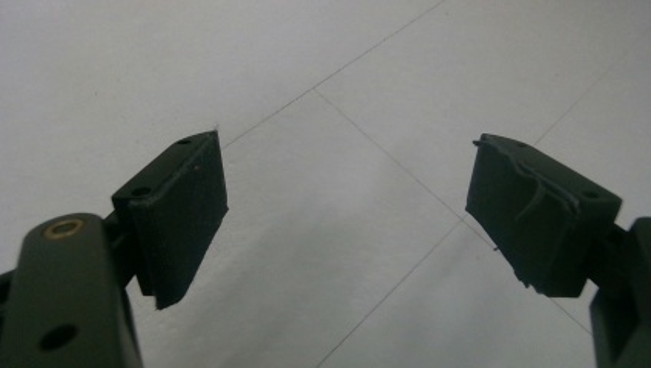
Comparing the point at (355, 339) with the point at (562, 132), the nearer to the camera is the point at (355, 339).
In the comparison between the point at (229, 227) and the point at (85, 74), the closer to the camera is the point at (229, 227).
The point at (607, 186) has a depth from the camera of 0.141 meters.
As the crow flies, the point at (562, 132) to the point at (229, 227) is 0.155 meters.
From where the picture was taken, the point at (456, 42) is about 0.179 meters away.
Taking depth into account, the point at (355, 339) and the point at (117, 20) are 0.204 meters apart.
